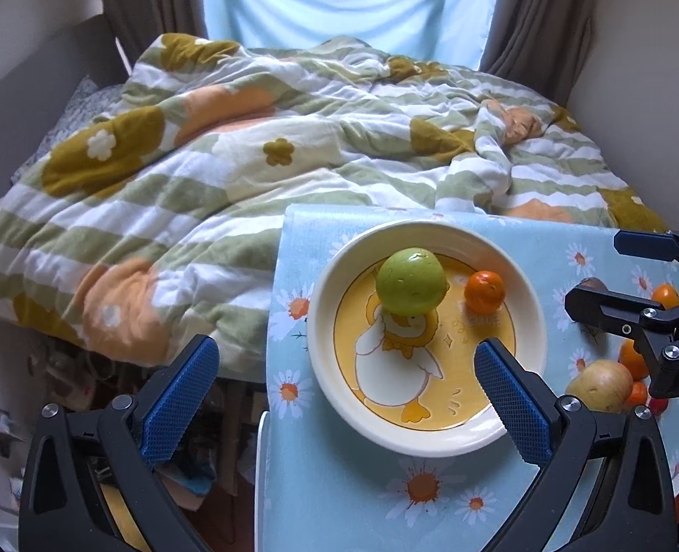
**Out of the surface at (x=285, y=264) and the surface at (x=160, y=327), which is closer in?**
The surface at (x=285, y=264).

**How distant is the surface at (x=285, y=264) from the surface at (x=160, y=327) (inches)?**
12.3 inches.

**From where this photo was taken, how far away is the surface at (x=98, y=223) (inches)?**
18.5 inches.

